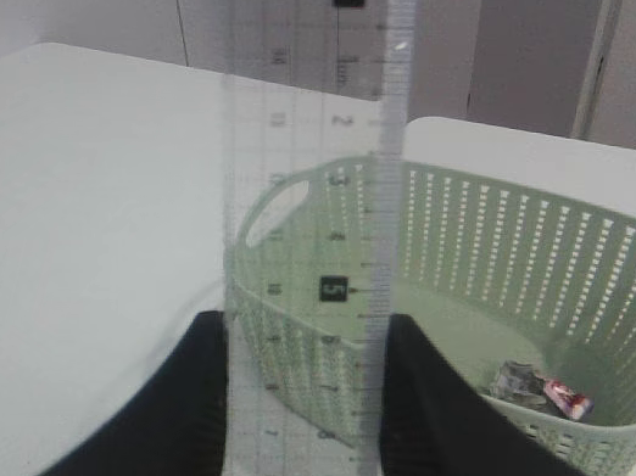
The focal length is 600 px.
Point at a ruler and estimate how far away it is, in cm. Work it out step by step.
Pixel: (321, 28)
Endpoints: (224, 231), (397, 232)
Size in the image = √((397 − 224)² + (232 − 231)²) = 173 px
True size ≈ 3.1 cm
Depth = focal length × true size ÷ size in the image = 600 × 3.1 ÷ 173 = 10.8 cm
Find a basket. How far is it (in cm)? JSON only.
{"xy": [513, 272], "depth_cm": 37.5}
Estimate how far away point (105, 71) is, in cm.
81.4
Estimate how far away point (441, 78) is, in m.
1.69
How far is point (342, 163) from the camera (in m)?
0.10
